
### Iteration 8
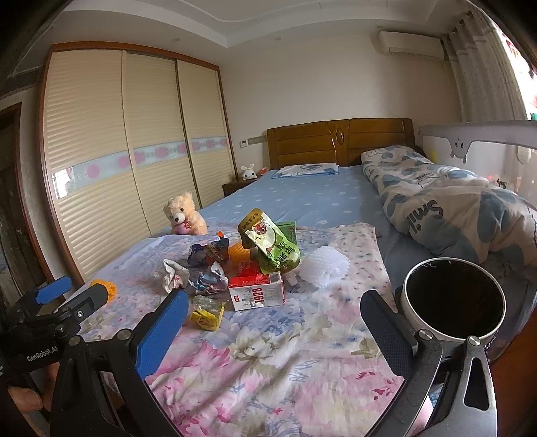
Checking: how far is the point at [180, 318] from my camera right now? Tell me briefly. About 9.6cm.
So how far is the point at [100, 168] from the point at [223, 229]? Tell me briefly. Roughly 118.3cm in a straight line.
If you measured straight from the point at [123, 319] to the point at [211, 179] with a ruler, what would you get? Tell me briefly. Estimated: 225.8cm.

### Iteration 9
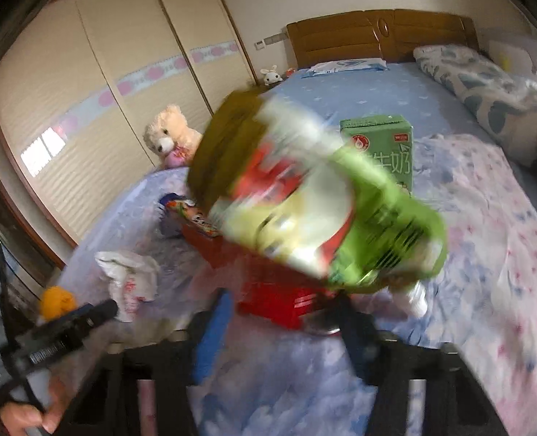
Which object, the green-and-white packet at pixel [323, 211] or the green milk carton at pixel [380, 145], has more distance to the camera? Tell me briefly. The green milk carton is more distant.
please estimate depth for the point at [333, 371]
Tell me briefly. Somewhere near 10.0cm.
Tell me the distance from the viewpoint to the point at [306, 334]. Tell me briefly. I'd estimate 12.4cm.
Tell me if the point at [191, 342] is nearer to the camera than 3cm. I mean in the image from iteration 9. No.
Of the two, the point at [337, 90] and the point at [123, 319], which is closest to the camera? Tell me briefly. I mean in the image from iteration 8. The point at [123, 319] is nearer the lens.
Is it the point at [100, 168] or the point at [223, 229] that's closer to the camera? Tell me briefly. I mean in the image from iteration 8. I'd say the point at [223, 229].
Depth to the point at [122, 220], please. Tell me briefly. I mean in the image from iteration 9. The camera is 39.4cm from the point at [122, 220].
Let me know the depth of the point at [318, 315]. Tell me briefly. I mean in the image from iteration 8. About 27.9cm from the camera.
